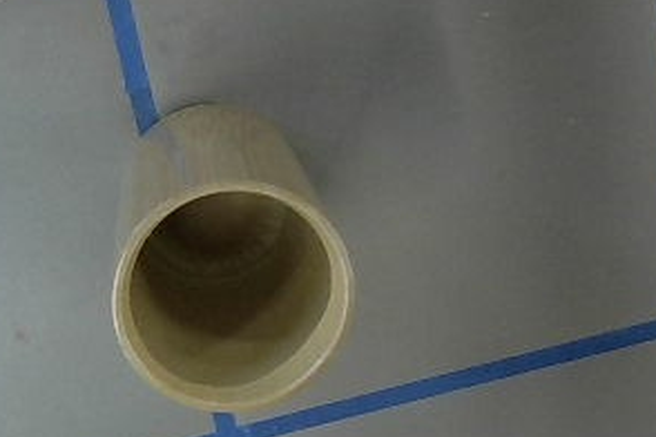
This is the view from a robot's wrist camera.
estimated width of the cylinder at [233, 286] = 78 millimeters
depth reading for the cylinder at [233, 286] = 456 millimeters
